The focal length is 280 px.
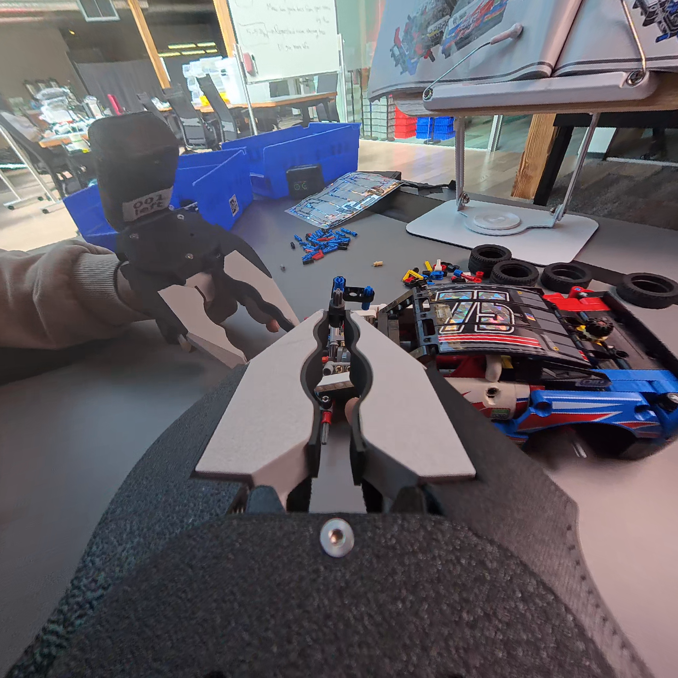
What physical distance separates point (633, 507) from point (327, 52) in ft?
11.63

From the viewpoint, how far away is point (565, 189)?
2.30 meters

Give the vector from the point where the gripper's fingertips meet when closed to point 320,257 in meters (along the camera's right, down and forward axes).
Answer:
(-0.028, -0.104, 0.264)

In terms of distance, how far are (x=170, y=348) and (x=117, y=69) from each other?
729.8 centimetres

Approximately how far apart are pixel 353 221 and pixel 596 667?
0.53 meters

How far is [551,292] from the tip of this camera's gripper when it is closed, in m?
0.27

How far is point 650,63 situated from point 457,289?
24.4cm

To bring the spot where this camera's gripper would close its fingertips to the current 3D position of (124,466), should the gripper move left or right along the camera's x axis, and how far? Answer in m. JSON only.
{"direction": "left", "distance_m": 0.158}

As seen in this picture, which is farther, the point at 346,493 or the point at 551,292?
the point at 551,292

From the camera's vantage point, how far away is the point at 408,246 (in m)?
0.41

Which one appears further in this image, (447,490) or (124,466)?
(124,466)

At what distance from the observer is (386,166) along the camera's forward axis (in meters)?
3.50

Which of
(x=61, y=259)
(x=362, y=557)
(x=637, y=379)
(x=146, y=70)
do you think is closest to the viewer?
(x=362, y=557)

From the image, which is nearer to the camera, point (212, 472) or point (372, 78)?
point (212, 472)

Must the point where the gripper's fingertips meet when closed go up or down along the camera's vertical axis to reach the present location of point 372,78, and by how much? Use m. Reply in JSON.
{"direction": "up", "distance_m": 0.348}

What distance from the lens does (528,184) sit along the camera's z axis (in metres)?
2.16

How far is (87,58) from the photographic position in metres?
4.67

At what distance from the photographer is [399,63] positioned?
0.36 m

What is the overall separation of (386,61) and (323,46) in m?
3.05

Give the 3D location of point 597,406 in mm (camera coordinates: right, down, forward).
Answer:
(140, 37, 154)

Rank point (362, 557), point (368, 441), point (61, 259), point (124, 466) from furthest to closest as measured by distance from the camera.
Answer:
point (61, 259)
point (124, 466)
point (368, 441)
point (362, 557)

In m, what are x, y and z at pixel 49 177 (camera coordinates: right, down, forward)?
(-3.730, -2.078, 3.667)

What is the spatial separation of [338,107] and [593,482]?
14.541ft

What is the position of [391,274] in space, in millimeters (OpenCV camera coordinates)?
(67, -83, 363)

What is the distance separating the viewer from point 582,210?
199.3 cm

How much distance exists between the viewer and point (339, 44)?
8.267 feet

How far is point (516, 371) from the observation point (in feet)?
0.56
